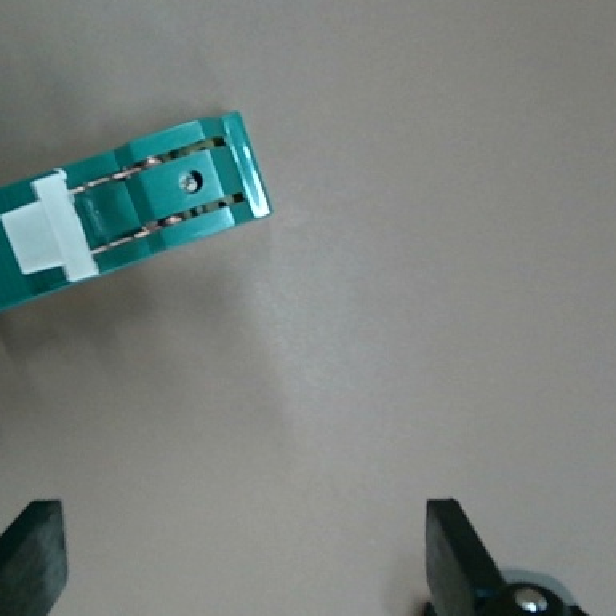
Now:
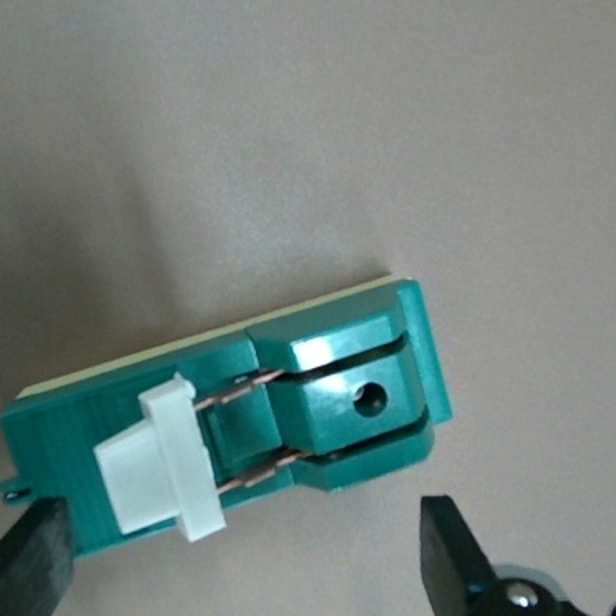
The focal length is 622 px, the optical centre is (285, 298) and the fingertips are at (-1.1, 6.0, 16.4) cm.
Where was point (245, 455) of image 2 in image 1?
[114, 231]
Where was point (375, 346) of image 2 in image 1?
[192, 143]
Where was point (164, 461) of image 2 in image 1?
[48, 224]
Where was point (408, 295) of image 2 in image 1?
[232, 120]
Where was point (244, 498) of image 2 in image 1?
[116, 265]
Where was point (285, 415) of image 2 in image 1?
[137, 198]
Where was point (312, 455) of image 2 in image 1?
[154, 222]
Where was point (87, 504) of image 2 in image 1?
[4, 268]
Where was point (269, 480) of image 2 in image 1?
[129, 246]
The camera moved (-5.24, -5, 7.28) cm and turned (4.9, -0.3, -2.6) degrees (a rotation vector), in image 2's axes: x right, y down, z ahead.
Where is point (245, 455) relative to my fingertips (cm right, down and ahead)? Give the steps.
In image 1: (114, 231)
Lens distortion: small
Corrected for the turn = (114, 231) rotated by (-4.9, 0.3, 2.6) degrees = (121, 277)
Disparity in y = 277 - 455 = -178 px
Pixels from centre = 277 - 298 = -21 px
Depth = (focal length × move down - pixels from centre × move ahead) / disparity = (622 × (-5) - (-21) × 7.28) / (-178) = (-3110 - (-152.88)) / (-178) = -2957.12 / (-178) = 16.6 cm
Right of the camera = (x - centre x) × depth / focal length = (245 - 285) × 16.6 / 622 = -1.1 cm
Down from the camera = (y - centre y) × depth / focal length = (455 - 298) × 16.6 / 622 = 4.2 cm
Offset = (right, down, depth) - fingertips = (-1.1, 4.2, 16.6) - (-1.1, 6.0, 16.4) = (0.0, -1.8, 0.2) cm
Would closing now pinch that exact spot? maybe
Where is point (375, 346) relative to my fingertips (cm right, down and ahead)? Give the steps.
In image 1: (192, 143)
Lens distortion: small
Corrected for the turn = (192, 143) rotated by (-4.9, 0.3, 2.6) degrees = (203, 195)
Disparity in x = 203 - 375 = -172 px
Pixels from centre = 203 - 285 = -82 px
Depth = (focal length × move right - pixels from centre × move ahead) / disparity = (622 × (-5.24) - (-82) × 7.28) / (-172) = (-3259.28 - (-596.96)) / (-172) = -2662.32 / (-172) = 15.5 cm
Right of the camera = (x - centre x) × depth / focal length = (375 - 285) × 15.5 / 622 = 2.2 cm
Down from the camera = (y - centre y) × depth / focal length = (346 - 298) × 15.5 / 622 = 1.2 cm
Offset = (right, down, depth) - fingertips = (2.2, 1.2, 15.5) - (-1.1, 6.0, 16.4) = (3.3, -4.8, -0.9) cm
Would closing now pinch that exact spot? no
